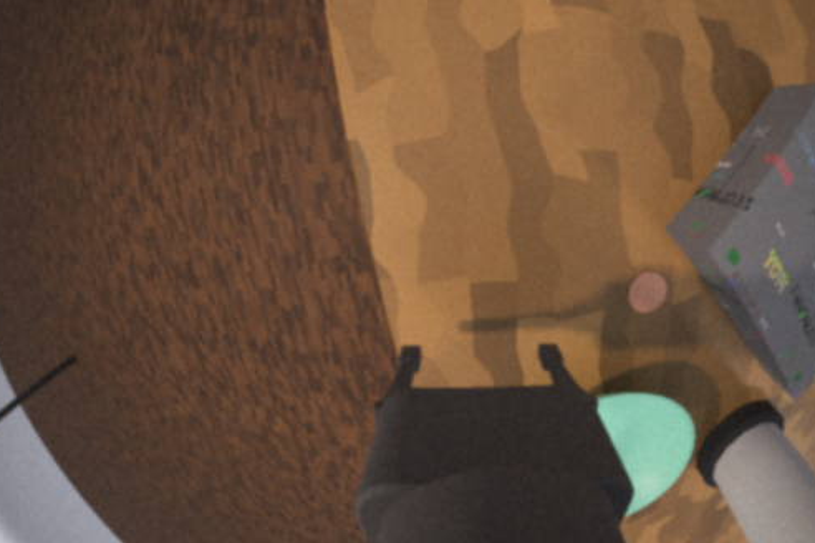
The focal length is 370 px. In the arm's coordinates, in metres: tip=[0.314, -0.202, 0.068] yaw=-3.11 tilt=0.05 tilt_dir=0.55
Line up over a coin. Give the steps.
Coin: at (646, 292)
Spot straight below the gripper: (479, 329)
Gap right in the picture: about 0.098 m
Gap up in the picture: about 0.024 m
Picture right, in the arm's axes = (cos(yaw), sin(yaw)) = (cos(-3.11), sin(-3.11)) = (-1.000, -0.032)
Picture up, in the arm's axes = (-sin(yaw), cos(yaw)) = (0.032, -1.000)
Move = gap right * picture right + gap up * picture up = 0.098 * (-1.000, -0.032) + 0.024 * (0.032, -1.000) = (-0.097, -0.027) m
New position = tip + move = (0.314, -0.202) + (-0.097, -0.027) = (0.217, -0.229) m
Distance to move = sqrt((-0.097)^2 + (-0.027)^2) = 0.101 m
Lined up to begin with (within 0.02 m)? 0.101 >= 0.02, so no
